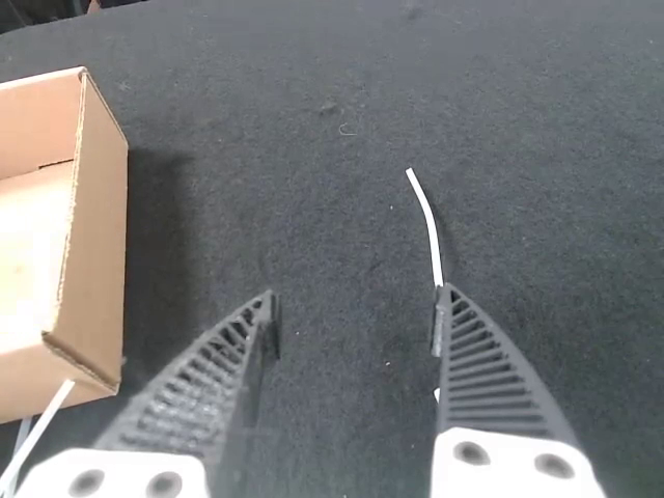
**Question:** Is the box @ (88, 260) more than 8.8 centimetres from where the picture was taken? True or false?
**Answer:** true

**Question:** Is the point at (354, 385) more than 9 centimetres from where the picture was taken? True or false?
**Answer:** true

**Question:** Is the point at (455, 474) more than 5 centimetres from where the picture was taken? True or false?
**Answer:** true

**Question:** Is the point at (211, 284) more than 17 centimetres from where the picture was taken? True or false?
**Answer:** true

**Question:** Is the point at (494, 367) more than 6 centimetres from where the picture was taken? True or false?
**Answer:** true

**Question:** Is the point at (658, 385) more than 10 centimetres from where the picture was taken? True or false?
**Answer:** true

